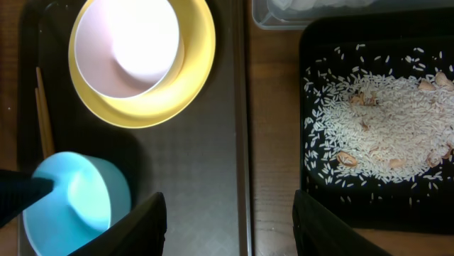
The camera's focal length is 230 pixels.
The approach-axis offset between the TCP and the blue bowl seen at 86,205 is 145 mm.
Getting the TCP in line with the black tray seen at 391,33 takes 159 mm right and 62 mm up.
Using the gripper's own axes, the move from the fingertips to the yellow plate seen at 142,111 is 100 mm left, 27 mm down and 187 mm forward.
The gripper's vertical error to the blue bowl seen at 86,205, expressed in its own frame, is 135 mm down.
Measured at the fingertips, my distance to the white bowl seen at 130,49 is 257 mm.
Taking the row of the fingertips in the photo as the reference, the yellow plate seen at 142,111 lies above it.
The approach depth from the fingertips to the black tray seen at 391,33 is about 166 mm.
